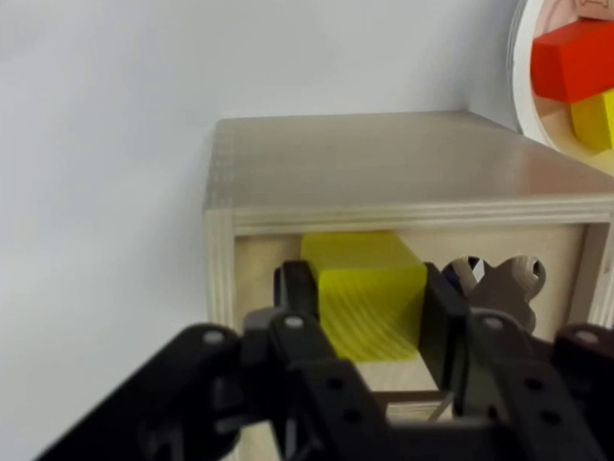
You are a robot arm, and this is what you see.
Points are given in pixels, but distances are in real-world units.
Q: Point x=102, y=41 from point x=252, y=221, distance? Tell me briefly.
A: Looks like 16.9 cm.
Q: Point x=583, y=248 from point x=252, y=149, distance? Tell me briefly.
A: Looks like 12.7 cm.
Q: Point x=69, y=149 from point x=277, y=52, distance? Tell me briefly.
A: Looks like 12.5 cm.
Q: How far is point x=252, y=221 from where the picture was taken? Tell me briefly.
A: Approximately 16.4 cm.
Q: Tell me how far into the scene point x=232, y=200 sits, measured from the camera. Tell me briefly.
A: 17.0 cm, roughly.
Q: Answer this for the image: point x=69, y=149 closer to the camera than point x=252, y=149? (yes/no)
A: no
